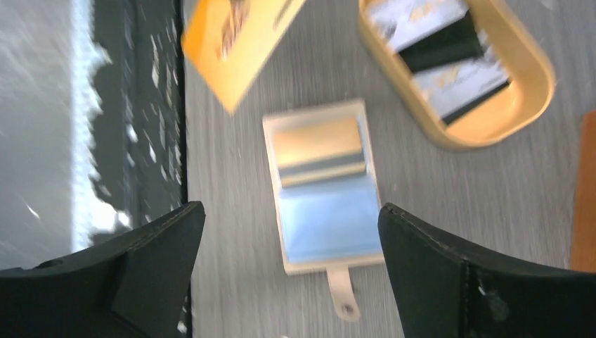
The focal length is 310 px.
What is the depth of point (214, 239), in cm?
31.7
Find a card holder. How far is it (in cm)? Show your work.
Location: (323, 185)
Edges: (312, 107), (344, 319)
Span in pixels = √((344 − 312)² + (319 − 107)²) = 214 px
True span ≈ 21.1 cm
Distance from the camera = focal length × true span ÷ span in pixels = 310 × 21.1 ÷ 214 = 30.6 cm
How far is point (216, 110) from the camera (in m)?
0.328
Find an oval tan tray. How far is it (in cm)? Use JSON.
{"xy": [523, 98], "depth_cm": 27.7}
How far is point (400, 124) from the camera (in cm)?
30.3
